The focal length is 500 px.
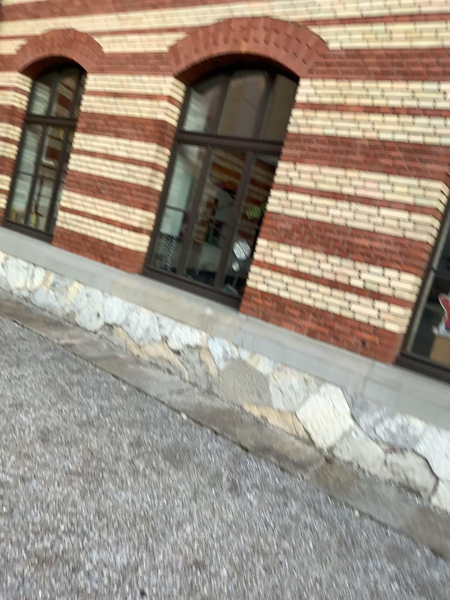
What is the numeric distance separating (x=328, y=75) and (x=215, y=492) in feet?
12.4

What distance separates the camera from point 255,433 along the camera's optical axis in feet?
14.7

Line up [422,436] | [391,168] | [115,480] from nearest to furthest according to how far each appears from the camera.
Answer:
[115,480] < [422,436] < [391,168]

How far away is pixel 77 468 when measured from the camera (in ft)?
10.5

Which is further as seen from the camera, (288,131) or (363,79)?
(288,131)

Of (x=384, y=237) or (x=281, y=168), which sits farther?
(x=281, y=168)

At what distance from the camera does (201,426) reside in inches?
175

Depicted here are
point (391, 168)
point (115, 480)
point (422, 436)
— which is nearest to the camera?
point (115, 480)

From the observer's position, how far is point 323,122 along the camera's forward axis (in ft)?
15.4

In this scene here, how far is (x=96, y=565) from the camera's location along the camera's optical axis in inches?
93.7

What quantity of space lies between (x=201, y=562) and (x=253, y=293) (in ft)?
9.18

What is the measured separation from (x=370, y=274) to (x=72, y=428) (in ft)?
9.02

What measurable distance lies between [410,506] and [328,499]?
0.66 meters

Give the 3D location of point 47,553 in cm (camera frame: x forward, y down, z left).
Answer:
(238, 124, 85)

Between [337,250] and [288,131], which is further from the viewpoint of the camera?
[288,131]

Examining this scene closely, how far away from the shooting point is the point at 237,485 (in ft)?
11.7

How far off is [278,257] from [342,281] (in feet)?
2.29

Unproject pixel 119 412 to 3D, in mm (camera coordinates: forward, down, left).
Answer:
(4301, 1029, 906)

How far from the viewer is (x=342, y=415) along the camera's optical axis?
426 centimetres

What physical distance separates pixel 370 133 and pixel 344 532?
3.24 metres

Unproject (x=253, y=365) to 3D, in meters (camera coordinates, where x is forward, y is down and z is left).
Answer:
(4.77, 0.69, -0.28)

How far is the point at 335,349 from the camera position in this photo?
175 inches

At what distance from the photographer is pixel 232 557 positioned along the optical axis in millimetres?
2703
